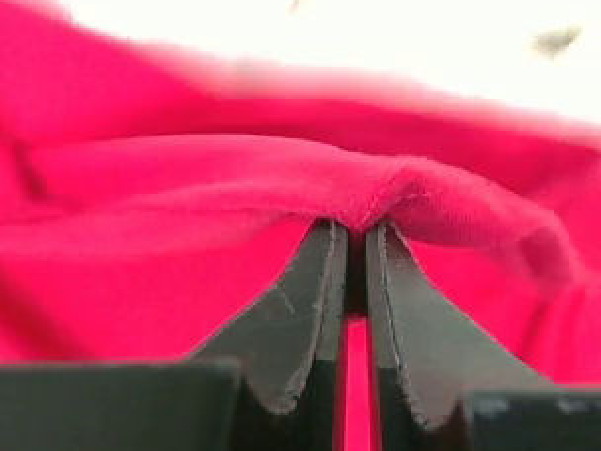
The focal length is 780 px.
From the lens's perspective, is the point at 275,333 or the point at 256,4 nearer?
the point at 275,333

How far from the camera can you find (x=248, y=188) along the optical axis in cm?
22.6

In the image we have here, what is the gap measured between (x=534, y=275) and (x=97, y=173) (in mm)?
139

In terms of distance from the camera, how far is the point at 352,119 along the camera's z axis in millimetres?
241

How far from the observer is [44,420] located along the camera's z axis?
0.035 metres

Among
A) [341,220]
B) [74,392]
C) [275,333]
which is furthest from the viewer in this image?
[341,220]

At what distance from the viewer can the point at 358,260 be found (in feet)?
0.444

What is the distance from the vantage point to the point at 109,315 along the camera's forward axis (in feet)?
0.860

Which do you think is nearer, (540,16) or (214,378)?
(214,378)

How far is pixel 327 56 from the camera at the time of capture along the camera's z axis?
0.240 meters

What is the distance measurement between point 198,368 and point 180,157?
20.6cm

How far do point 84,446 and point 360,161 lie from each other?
19.8 cm

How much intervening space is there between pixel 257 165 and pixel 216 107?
0.028 meters

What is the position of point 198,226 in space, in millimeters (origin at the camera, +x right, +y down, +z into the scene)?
(-31, 0, 244)

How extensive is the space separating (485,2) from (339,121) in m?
0.058

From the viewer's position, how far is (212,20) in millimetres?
242

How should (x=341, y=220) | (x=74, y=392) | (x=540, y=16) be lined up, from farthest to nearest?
(x=540, y=16) > (x=341, y=220) > (x=74, y=392)

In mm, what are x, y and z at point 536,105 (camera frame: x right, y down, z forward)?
(73, -37, 234)

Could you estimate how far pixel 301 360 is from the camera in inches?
3.26

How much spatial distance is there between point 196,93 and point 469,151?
0.087 metres

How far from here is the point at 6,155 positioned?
25.2 cm

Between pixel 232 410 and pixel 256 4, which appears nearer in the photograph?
pixel 232 410

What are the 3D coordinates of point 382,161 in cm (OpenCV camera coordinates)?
(2.4, -1.9, 22.7)
